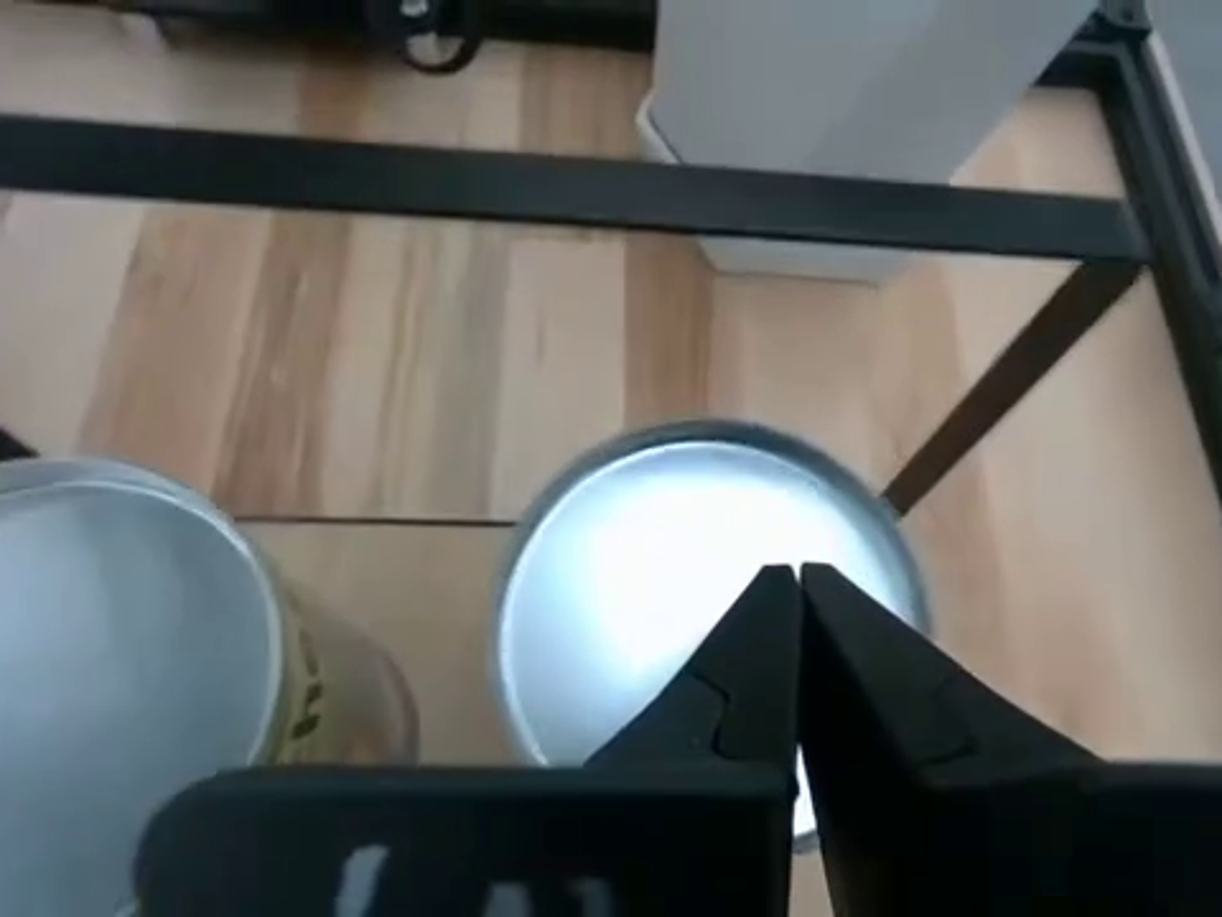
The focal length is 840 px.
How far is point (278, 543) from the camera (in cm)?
26.2
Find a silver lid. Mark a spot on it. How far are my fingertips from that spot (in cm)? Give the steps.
Where the fingertips would meet: pixel (797, 609), depth ≈ 10.9 cm
Silver lid: pixel (701, 500), depth ≈ 13.6 cm
Forward = object depth - fingertip depth = 13.6 - 10.9 = 2.7 cm
Right of the fingertips ≈ -1.3 cm
Down from the fingertips ≈ -1.3 cm
Total distance = sqrt(forward^2 + right^2 + down^2) = sqrt(2.7^2 + (-1.3)^2 + (-1.3)^2) = 3.3 cm
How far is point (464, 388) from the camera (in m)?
0.292
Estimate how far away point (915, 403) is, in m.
0.315
